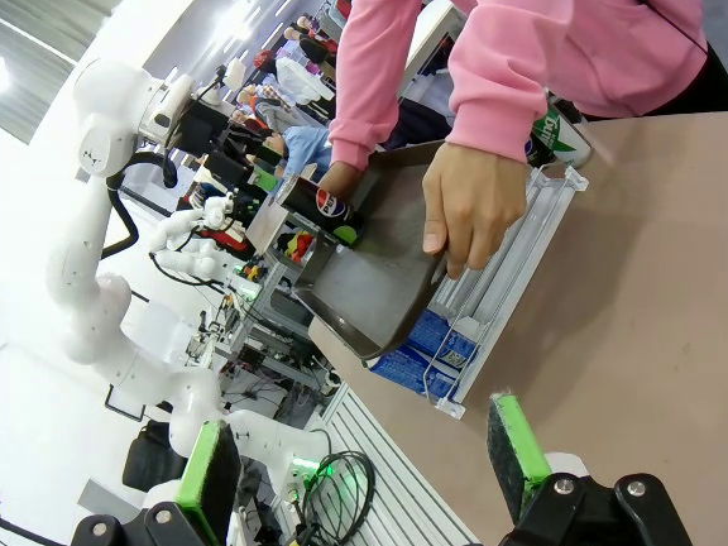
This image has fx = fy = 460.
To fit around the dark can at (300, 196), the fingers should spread 52mm.
